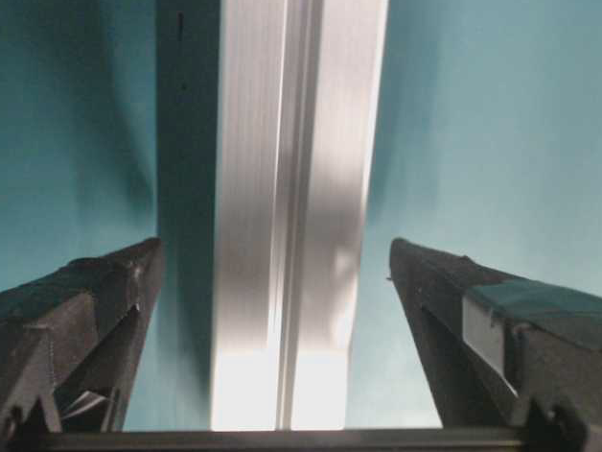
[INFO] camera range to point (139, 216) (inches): 6.5
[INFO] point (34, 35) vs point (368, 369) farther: point (368, 369)
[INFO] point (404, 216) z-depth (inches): 6.7
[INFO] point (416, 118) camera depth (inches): 6.4
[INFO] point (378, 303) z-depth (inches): 7.0
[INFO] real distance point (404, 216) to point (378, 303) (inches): 1.1
